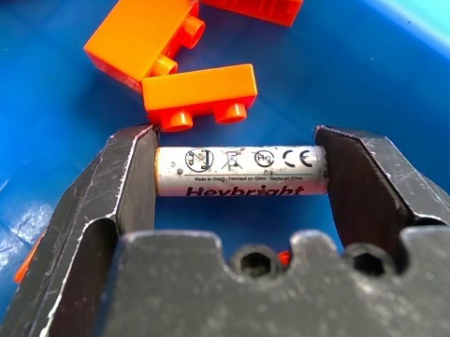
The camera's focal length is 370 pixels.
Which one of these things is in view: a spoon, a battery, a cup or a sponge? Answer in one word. Battery
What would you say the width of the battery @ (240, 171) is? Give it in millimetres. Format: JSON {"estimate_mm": 13}
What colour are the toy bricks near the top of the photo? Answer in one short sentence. The toy bricks are orange.
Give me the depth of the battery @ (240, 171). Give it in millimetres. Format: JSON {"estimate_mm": 96}
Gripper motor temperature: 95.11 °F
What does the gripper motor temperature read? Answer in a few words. 95.11 °F
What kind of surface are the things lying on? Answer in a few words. A smooth blue surface
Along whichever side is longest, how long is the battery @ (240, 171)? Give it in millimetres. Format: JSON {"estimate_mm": 47}
